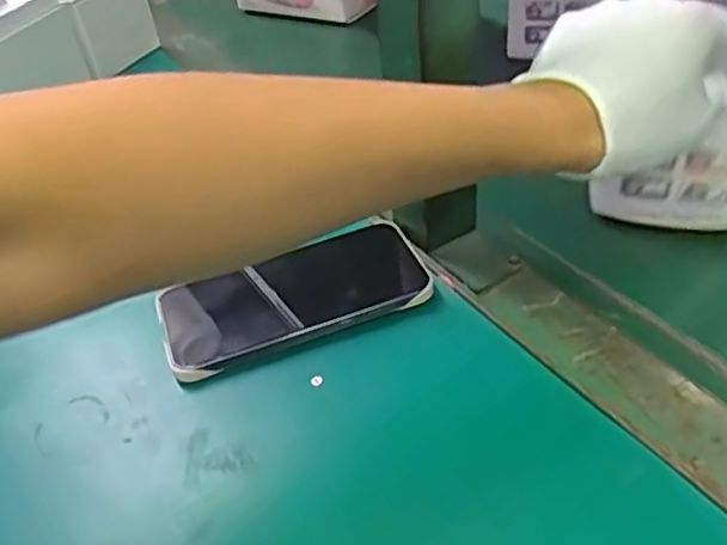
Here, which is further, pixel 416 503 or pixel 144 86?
pixel 416 503

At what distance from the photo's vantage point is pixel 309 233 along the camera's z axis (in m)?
0.301

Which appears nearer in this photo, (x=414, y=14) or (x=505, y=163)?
(x=505, y=163)

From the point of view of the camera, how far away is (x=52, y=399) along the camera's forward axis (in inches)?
15.36

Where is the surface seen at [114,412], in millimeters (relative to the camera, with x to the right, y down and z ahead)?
(-133, 75, 378)

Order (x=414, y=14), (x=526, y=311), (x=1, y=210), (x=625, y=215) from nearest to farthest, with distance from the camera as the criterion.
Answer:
(x=1, y=210) < (x=414, y=14) < (x=526, y=311) < (x=625, y=215)

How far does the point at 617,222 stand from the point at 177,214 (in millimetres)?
327

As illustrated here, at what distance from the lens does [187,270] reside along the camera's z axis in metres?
0.276

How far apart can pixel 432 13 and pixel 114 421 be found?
26.8 centimetres

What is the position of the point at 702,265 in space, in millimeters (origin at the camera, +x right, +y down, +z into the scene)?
(219, -4, 458)

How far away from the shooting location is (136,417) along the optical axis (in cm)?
37.6

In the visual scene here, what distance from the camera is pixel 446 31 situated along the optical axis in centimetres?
36.9

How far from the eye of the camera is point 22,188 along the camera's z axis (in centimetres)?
22.2

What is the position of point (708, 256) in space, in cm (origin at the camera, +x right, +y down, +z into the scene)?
(22.4, -1.0, 45.9)

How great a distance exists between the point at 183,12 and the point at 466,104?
0.702m

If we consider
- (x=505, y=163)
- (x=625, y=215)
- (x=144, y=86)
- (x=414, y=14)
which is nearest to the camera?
(x=144, y=86)

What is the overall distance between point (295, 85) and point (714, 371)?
10.54 inches

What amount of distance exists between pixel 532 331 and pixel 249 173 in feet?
0.660

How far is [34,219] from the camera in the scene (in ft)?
0.744

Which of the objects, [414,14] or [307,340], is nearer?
[414,14]

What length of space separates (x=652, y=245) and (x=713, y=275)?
0.136 ft

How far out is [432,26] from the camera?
36.2 cm

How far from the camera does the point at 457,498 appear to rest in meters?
0.511
